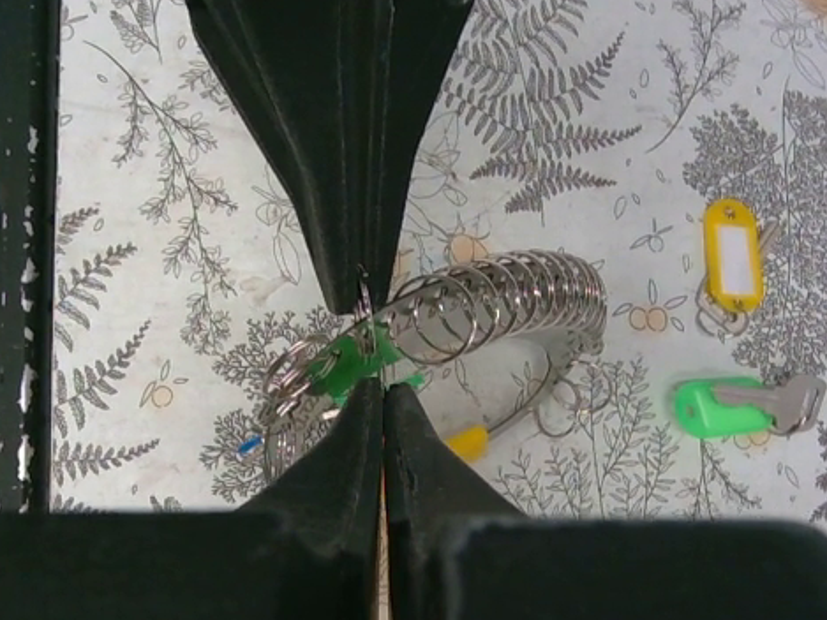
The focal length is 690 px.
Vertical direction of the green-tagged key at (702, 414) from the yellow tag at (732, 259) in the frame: down
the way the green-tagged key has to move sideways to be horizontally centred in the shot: left.
